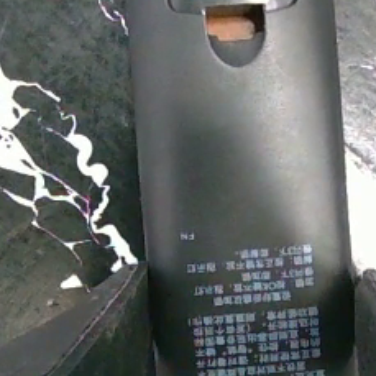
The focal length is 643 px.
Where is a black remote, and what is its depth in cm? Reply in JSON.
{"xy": [240, 179], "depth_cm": 13.5}
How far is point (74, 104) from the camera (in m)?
0.150
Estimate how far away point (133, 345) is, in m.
0.118
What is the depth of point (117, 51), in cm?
15.1
